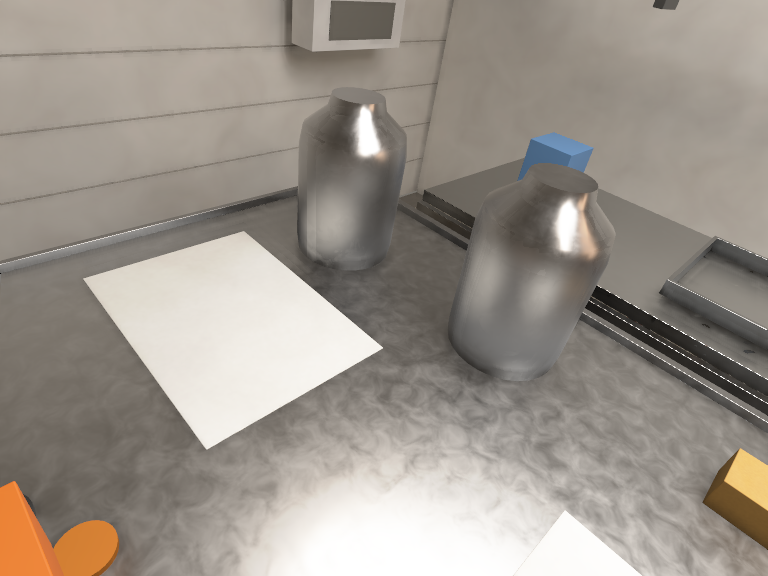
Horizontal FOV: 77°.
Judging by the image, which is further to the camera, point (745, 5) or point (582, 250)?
point (745, 5)

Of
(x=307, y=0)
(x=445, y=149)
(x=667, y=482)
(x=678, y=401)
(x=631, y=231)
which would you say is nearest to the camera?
(x=667, y=482)

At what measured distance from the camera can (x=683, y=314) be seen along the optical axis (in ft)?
5.204

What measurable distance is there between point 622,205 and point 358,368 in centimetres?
163.5

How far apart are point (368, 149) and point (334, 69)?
74.82 inches

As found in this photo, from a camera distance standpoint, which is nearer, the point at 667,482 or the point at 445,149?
the point at 667,482

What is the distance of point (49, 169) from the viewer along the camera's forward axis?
86.23 inches

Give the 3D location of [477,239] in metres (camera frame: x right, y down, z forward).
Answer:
(0.229, -0.119, 1.187)

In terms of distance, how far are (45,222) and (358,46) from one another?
1807mm

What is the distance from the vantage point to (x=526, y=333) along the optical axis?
119.4cm

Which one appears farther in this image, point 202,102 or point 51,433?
point 202,102

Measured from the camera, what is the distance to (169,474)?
96.5 cm

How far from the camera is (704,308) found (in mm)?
1581

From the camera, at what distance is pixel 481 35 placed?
129.69 inches

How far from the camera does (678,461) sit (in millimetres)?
1166

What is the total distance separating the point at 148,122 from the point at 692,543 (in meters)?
2.637

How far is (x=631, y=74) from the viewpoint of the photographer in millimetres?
2725

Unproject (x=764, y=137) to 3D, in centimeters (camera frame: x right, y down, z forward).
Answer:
(188.7, -74.6, 239.9)

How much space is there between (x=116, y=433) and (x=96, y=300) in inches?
18.58

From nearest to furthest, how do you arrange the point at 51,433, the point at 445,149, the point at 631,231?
1. the point at 51,433
2. the point at 631,231
3. the point at 445,149

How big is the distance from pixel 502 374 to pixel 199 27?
2.167 meters

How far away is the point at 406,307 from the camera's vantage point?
4.907 ft

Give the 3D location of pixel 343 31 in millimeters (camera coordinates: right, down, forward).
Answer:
(-210, -1330, 2507)
